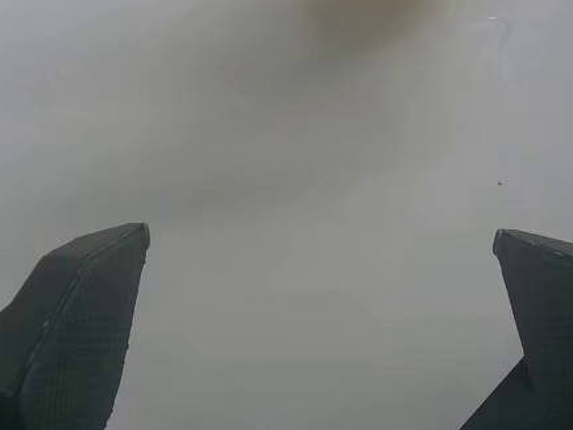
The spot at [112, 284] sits 8.3 centimetres from the camera.
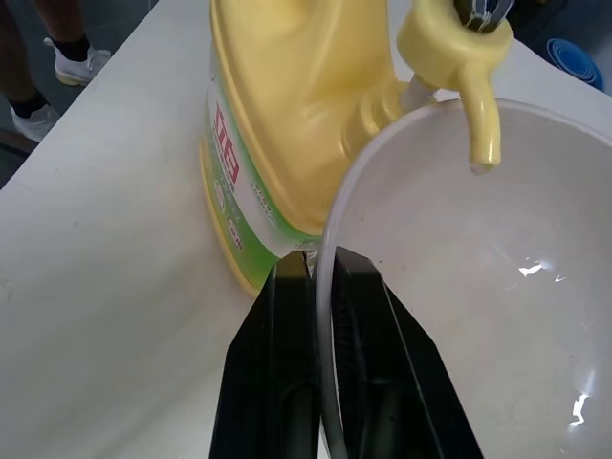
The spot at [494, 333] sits 13.5 centimetres from the camera.
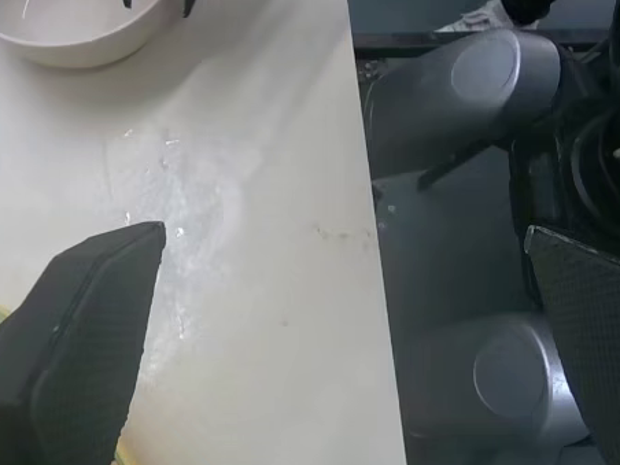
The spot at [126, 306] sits 8.3 centimetres from the camera.
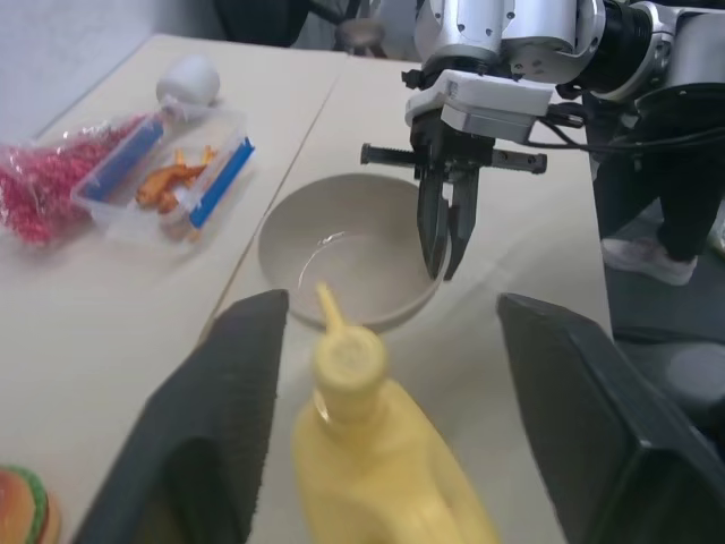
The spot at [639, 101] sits 32.8 centimetres from the camera.
